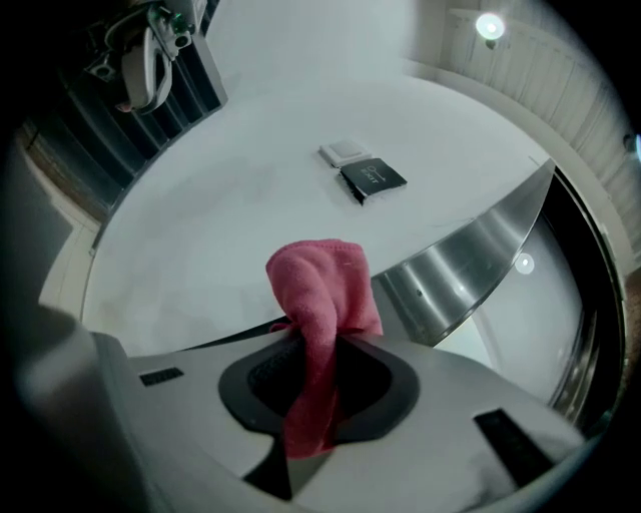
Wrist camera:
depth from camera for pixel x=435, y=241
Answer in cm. about 16.8 cm
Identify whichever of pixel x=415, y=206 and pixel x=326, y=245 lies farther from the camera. pixel x=415, y=206
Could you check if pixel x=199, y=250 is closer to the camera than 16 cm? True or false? false
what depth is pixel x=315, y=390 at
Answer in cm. about 8.3 cm
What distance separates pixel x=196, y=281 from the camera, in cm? about 18.4 cm
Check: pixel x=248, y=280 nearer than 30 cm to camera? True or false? true
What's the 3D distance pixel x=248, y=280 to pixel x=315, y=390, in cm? about 14.2 cm
